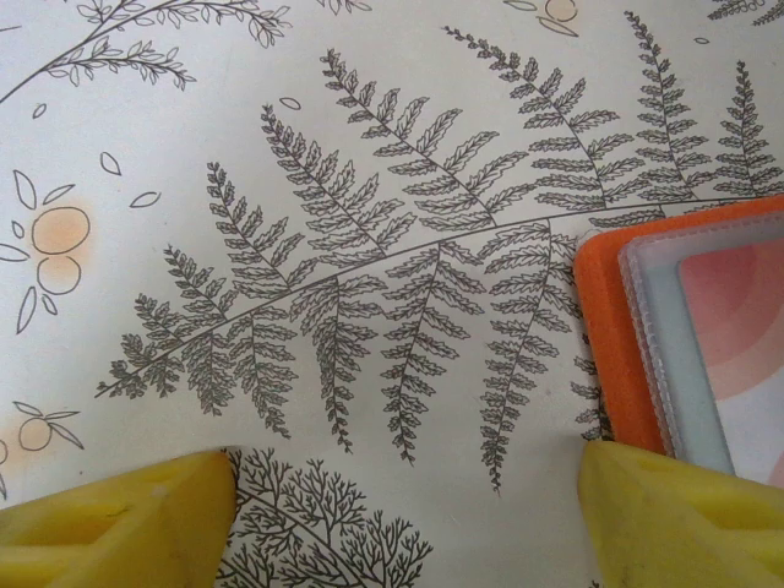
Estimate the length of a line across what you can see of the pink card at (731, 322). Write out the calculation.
Physical size: about 3.9 cm
Edges: (731, 250), (731, 456)
Size in pixels = 456 - 250 = 206 px
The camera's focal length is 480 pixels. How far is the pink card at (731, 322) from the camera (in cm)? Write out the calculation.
Distance = focal length * physical size / size in pixels = 480 * 3.9 / 206 = 9.1 cm
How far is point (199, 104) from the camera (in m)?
0.109
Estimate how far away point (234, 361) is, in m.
0.099
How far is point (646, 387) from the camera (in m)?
0.091
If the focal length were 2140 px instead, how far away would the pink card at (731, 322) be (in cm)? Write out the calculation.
Distance = focal length * physical size / size in pixels = 2140 * 3.9 / 206 = 40.5 cm
